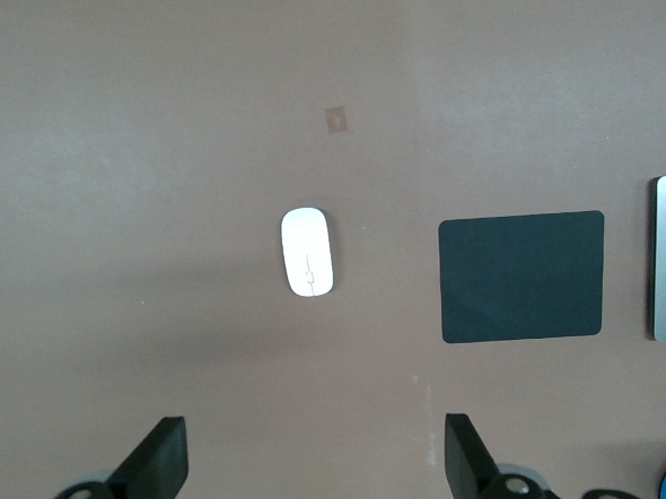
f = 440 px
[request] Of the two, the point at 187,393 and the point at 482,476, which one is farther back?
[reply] the point at 187,393
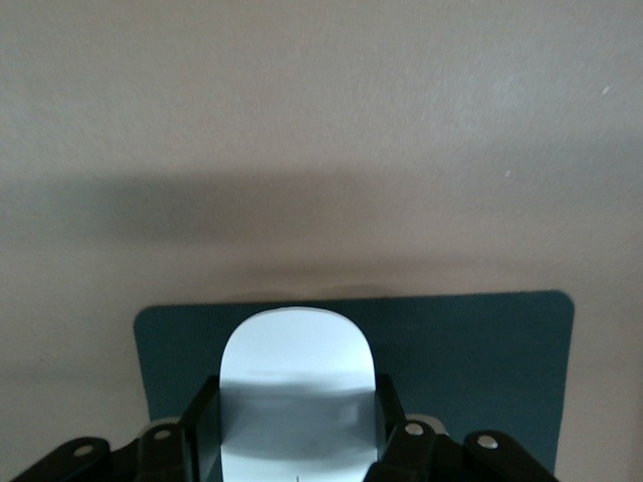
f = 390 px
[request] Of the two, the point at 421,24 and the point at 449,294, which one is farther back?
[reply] the point at 449,294
